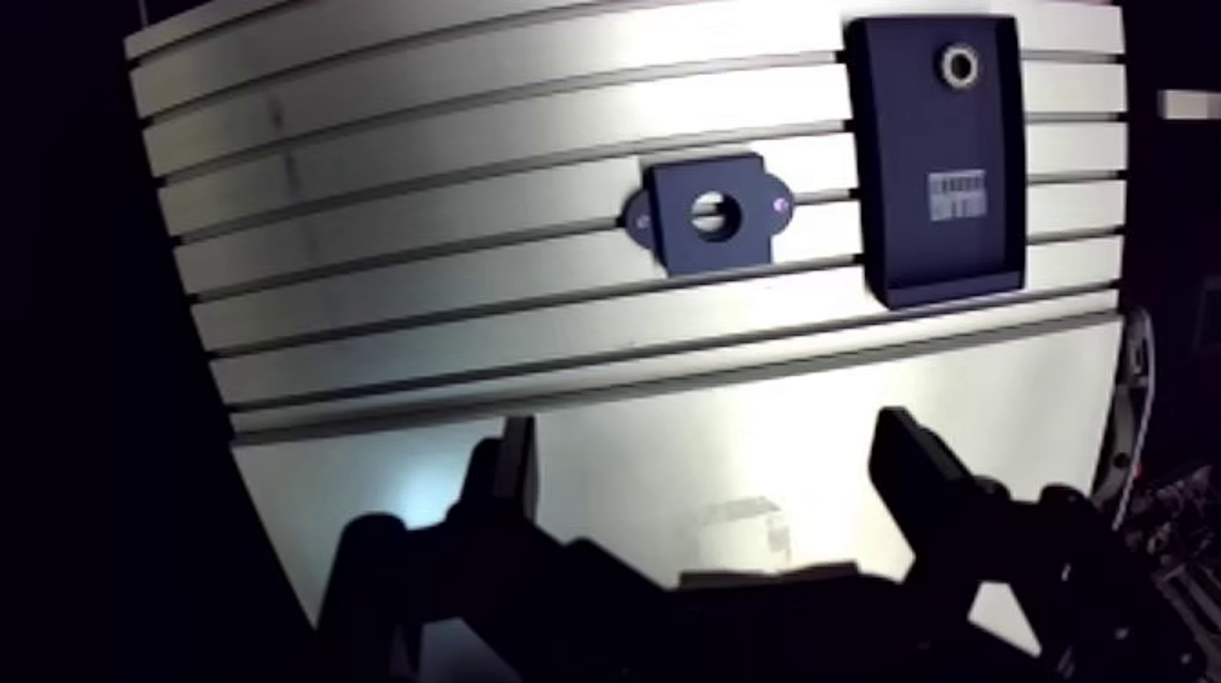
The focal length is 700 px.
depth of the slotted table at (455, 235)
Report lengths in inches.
19.1in from the camera.
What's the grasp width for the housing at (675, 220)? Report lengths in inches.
Probably around 3.0in.
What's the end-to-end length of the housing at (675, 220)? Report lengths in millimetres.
Approximately 124mm.
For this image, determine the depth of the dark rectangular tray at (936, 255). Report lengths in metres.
Somewhere near 0.478m.
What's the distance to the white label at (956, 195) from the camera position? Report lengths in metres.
I'd estimate 0.460m.
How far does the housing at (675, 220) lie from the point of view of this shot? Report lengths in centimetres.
Its depth is about 45.4cm.
